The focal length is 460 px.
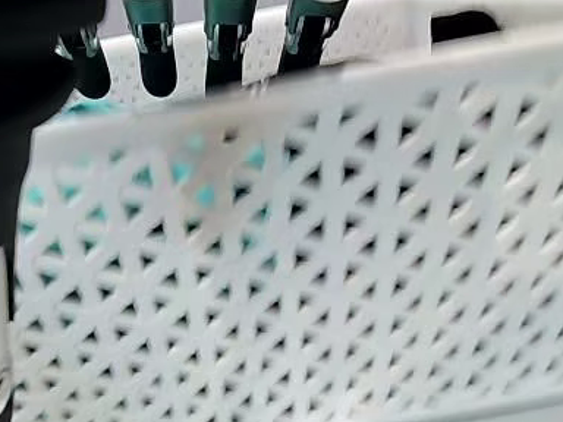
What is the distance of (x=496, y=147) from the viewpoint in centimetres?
15.8

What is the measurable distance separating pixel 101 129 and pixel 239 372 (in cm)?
11.0

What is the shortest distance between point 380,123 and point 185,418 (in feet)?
0.469

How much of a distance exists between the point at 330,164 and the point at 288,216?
0.021 m

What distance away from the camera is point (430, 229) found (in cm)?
16.7

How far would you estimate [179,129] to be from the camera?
13.2 cm

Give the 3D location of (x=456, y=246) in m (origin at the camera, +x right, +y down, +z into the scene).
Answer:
(0.058, 0.012, 0.173)

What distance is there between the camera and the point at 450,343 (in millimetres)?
197

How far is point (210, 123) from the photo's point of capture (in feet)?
0.438

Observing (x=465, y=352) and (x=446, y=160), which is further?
(x=465, y=352)

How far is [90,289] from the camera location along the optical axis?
0.149 m

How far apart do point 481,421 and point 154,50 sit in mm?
215

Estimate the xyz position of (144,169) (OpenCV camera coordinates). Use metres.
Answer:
(-0.042, -0.013, 0.136)

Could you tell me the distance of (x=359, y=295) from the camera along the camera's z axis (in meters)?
0.174

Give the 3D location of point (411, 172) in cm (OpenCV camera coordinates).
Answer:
(4.0, -1.2, 15.6)

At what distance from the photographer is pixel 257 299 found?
16.5 cm

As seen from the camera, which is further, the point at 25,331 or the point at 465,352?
the point at 465,352

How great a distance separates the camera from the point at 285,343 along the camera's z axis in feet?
0.589

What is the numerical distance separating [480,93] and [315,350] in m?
0.105

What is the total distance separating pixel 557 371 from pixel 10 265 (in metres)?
0.225
